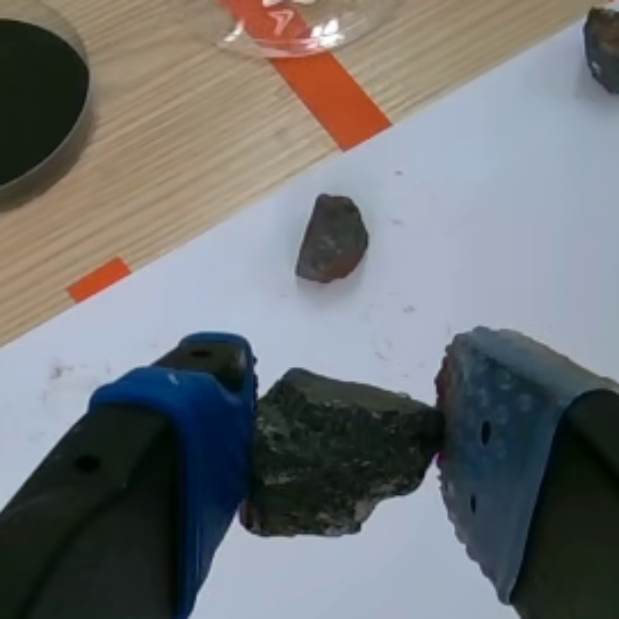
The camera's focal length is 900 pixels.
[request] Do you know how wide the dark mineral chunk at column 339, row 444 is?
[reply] Around 2.5 centimeters across.
